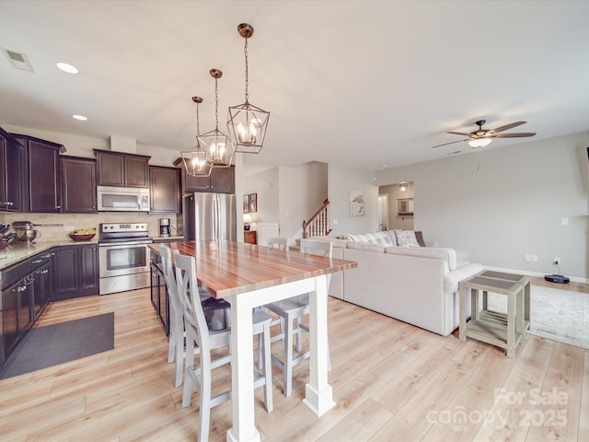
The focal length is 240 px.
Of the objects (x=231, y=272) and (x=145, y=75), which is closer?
(x=231, y=272)

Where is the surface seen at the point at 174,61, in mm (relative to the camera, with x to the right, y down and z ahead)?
(-1089, -1448, 2178)

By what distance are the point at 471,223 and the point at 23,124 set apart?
870 centimetres

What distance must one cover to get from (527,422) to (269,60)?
3246 millimetres

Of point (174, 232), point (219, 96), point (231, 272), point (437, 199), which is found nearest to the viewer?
point (231, 272)

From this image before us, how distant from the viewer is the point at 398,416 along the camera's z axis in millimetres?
1516

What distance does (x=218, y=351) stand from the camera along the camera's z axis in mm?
2301

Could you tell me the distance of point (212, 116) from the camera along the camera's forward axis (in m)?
3.43

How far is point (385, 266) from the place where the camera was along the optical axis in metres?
2.91

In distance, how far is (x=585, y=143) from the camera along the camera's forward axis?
14.0 feet

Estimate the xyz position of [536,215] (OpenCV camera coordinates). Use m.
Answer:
(4.86, -0.10, 4.83)

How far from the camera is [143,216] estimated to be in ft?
15.3

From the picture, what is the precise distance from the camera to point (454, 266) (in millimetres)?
2562

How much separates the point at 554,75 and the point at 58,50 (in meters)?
4.74

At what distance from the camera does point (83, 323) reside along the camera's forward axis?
2.85 metres

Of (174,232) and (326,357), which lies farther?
(174,232)

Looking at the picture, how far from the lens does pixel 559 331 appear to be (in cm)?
252

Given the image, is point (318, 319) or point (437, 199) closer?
point (318, 319)

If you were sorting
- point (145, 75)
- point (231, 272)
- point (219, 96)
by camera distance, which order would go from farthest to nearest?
point (219, 96) → point (145, 75) → point (231, 272)

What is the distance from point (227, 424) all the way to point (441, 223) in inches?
255

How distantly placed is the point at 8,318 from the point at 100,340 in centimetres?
73

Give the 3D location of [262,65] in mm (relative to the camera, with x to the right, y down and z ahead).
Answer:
(-301, -1469, 2275)

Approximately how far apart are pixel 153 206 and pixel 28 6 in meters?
3.26
